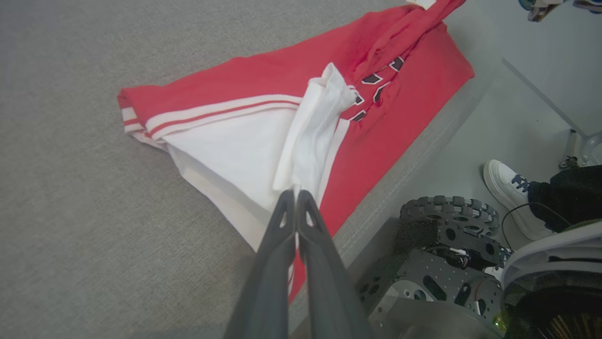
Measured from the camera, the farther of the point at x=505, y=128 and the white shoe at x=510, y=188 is the point at x=505, y=128.
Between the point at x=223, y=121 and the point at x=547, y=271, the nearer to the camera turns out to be the point at x=223, y=121.
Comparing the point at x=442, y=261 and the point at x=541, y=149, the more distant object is the point at x=541, y=149.
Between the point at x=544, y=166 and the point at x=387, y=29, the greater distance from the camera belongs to the point at x=544, y=166.
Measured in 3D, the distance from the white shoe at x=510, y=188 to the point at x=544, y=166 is 40 cm.
